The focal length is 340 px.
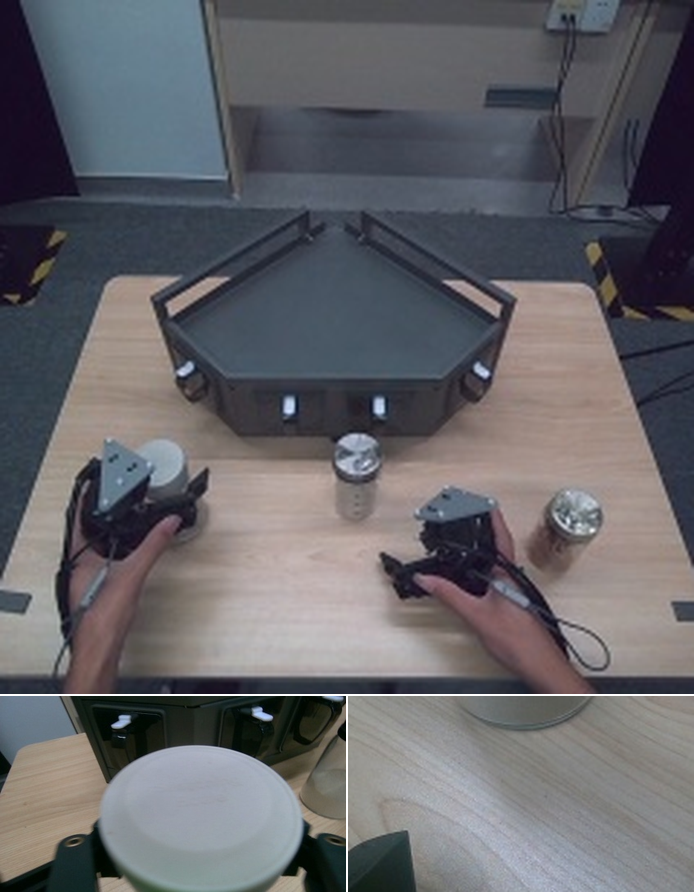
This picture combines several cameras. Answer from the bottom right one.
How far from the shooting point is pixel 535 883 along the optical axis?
89 mm

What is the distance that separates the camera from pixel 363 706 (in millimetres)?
130

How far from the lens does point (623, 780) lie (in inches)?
4.08

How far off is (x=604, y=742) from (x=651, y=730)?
0.017 metres

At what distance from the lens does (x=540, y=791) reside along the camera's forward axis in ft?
0.341

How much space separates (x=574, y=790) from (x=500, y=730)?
0.112 ft

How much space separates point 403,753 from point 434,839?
3.4 cm

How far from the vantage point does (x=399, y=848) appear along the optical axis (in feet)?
0.239

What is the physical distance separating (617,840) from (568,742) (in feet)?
0.123

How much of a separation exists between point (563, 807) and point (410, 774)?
49mm

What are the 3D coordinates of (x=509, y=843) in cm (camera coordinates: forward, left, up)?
(9.6, 0.3, -1.4)

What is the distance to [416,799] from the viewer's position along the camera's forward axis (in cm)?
10.7

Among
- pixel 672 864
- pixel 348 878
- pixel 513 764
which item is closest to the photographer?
pixel 348 878

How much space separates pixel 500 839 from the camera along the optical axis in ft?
0.317

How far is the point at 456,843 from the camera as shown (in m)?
0.097

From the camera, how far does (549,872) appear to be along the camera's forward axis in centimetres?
9.0

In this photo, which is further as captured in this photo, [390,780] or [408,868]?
[390,780]

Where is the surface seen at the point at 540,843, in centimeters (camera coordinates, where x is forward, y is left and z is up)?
(9.5, -0.5, -1.4)

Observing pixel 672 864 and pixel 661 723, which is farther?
pixel 661 723

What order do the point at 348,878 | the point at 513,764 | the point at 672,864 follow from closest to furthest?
the point at 348,878, the point at 672,864, the point at 513,764

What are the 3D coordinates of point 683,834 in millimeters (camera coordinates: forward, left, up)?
(93, -46, -11)
